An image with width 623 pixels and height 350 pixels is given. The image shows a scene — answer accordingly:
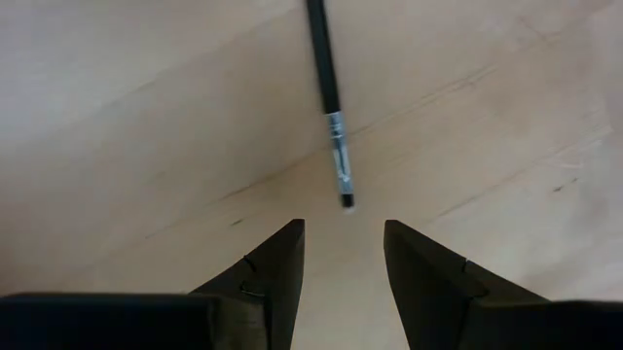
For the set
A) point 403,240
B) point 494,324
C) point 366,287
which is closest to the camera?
point 494,324

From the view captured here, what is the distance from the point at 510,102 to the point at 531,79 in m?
0.012

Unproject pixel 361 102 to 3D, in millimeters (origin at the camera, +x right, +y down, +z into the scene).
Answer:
(17, -28, 115)

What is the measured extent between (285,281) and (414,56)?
0.293 feet

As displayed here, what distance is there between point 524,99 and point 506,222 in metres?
0.051

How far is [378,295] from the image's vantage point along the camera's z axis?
5.38 inches

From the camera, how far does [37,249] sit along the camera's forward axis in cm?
11.5

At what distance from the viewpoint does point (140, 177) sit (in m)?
0.113

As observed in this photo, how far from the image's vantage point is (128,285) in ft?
0.402

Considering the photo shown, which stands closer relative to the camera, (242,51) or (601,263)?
(242,51)

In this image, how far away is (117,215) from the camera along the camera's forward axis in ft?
0.377

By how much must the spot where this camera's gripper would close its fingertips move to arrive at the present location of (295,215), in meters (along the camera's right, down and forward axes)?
(-0.018, -0.005, 0.013)

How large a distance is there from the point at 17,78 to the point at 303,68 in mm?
92

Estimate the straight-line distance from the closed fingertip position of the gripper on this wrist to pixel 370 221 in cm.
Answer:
2.2

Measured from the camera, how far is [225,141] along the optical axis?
113mm

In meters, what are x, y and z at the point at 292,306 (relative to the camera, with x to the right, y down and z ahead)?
(-0.006, 0.034, 0.082)

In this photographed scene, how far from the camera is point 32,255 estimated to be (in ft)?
0.378

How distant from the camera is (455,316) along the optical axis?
62 mm

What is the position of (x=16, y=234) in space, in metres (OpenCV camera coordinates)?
(-0.108, 0.020, 0.113)

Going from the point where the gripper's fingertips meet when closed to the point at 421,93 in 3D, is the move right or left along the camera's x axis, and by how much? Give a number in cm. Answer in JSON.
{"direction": "right", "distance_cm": 3.0}

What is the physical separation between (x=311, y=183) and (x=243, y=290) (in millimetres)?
65

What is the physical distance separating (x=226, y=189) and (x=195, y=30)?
0.055 meters

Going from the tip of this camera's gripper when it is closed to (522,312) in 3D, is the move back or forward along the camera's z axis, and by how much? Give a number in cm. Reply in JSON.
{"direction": "back", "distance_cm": 6.5}

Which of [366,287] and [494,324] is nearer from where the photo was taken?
[494,324]

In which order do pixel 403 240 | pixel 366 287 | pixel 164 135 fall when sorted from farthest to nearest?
pixel 366 287, pixel 164 135, pixel 403 240

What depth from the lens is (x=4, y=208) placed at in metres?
0.110

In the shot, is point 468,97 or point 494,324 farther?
point 468,97
